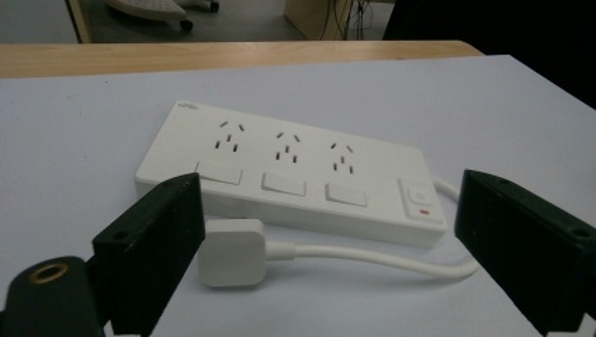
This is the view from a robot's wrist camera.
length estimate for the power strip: 209 mm.
